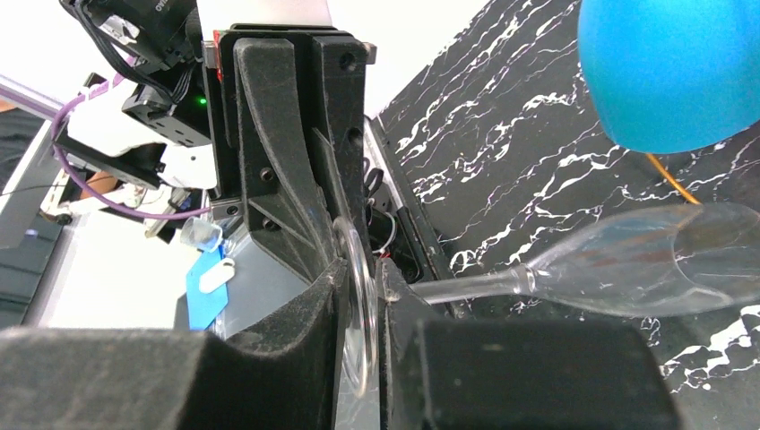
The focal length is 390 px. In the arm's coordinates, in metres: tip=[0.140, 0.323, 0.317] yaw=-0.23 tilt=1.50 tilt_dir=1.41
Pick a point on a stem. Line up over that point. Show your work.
Stem: at (510, 281)
Where the gripper would land: (602, 381)
Offset right in the image ≈ -0.052 m
Offset up in the image ≈ 0.105 m
Image right, in the arm's axes = (cos(yaw), sin(yaw)) = (cos(-0.23), sin(-0.23)) = (0.974, -0.228)
Image up, in the arm's axes = (-sin(yaw), cos(yaw)) = (0.228, 0.974)
Move = offset right × image right + offset up × image up = -0.052 × (0.974, -0.228) + 0.105 × (0.228, 0.974) = (-0.027, 0.114) m
Target = tip + move = (0.140, 0.323) + (-0.027, 0.114) = (0.113, 0.437) m
Distance to move = √((-0.027)² + 0.114²) = 0.117 m
Lined up to begin with (within 0.02 m)? 0.117 ≥ 0.02, so no
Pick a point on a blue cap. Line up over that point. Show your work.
Blue cap: at (669, 51)
Where the gripper would land: (602, 381)
Offset right in the image ≈ 0.124 m
Offset up in the image ≈ 0.080 m
Image right, in the arm's axes = (cos(yaw), sin(yaw)) = (cos(-0.23), sin(-0.23)) = (0.974, -0.228)
Image up, in the arm's axes = (-sin(yaw), cos(yaw)) = (0.228, 0.974)
Move = offset right × image right + offset up × image up = 0.124 × (0.974, -0.228) + 0.080 × (0.228, 0.974) = (0.139, 0.050) m
Target = tip + move = (0.140, 0.323) + (0.139, 0.050) = (0.279, 0.373) m
Distance to move = √(0.139² + 0.050²) = 0.148 m
Lined up to begin with (within 0.02 m)? 0.148 ≥ 0.02, so no
